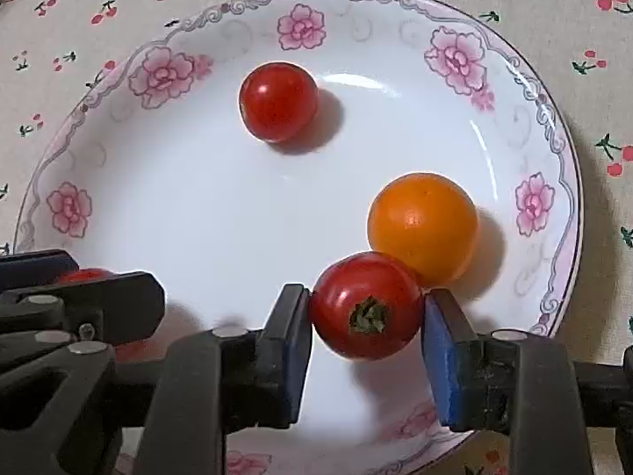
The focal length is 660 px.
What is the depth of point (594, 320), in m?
0.186
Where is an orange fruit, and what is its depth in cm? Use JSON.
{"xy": [422, 228], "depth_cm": 17.9}
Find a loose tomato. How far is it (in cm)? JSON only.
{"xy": [277, 104], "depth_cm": 22.4}
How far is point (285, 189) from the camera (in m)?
0.228
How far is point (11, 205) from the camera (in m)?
0.254
